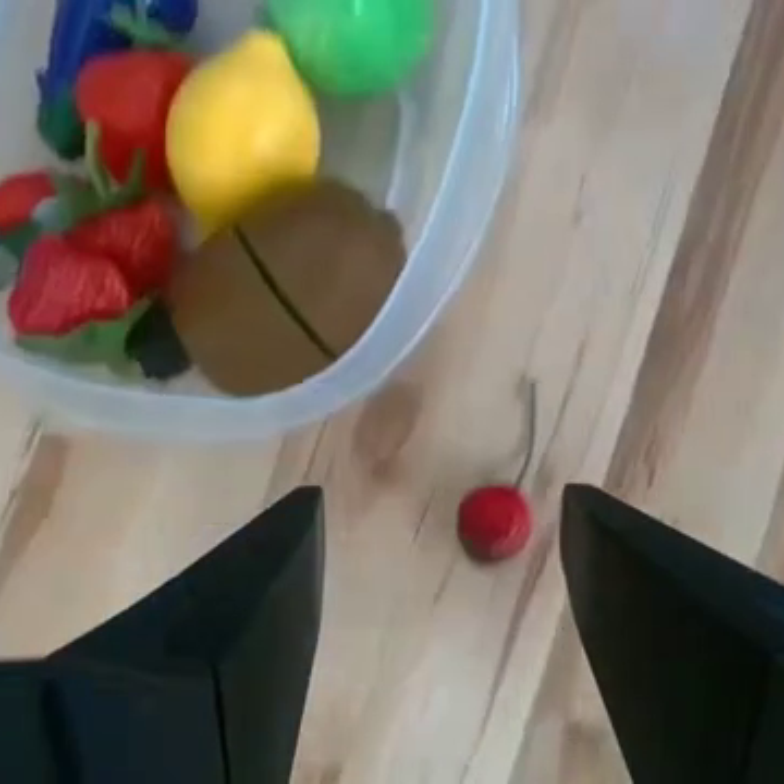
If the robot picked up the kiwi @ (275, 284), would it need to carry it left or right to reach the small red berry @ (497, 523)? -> right
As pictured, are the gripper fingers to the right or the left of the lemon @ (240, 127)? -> right
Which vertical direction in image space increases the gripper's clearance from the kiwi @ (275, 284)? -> down
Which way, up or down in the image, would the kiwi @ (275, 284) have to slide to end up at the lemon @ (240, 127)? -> up
